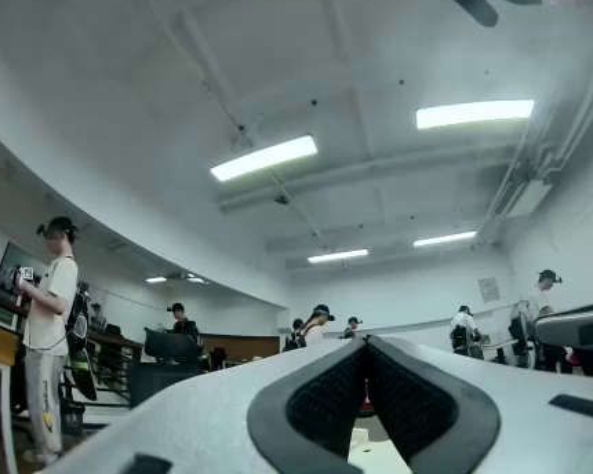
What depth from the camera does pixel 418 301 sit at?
4110 millimetres

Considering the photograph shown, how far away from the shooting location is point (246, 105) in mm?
2427

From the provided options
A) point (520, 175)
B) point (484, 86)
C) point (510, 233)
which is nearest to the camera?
point (484, 86)

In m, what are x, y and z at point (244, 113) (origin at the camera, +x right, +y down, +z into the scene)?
(-0.727, -1.559, 2.523)

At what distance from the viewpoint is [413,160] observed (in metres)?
2.58

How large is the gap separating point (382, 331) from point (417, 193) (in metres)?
3.23

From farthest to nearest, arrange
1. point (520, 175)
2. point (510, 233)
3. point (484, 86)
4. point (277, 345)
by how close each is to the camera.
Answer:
point (277, 345)
point (510, 233)
point (520, 175)
point (484, 86)

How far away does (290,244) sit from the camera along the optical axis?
4.90 meters

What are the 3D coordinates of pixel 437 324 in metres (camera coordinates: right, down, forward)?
(3.055, 2.036, 3.733)

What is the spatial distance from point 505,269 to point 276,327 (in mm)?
6036

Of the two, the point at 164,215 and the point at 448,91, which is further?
the point at 164,215

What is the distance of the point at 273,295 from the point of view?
504.8 cm

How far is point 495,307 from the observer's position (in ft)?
10.23

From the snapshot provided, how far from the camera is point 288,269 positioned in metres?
5.75

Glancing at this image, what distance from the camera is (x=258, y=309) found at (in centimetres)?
593.0

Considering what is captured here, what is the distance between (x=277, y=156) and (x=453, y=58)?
2.21m

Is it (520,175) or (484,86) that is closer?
(484,86)

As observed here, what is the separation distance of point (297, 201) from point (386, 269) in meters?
2.84

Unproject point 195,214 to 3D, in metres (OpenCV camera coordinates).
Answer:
(-1.676, -0.364, 3.450)

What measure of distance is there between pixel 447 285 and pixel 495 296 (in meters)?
1.21

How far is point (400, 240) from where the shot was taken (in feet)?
14.28

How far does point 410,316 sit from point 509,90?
465.0 centimetres

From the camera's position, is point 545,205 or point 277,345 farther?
point 277,345
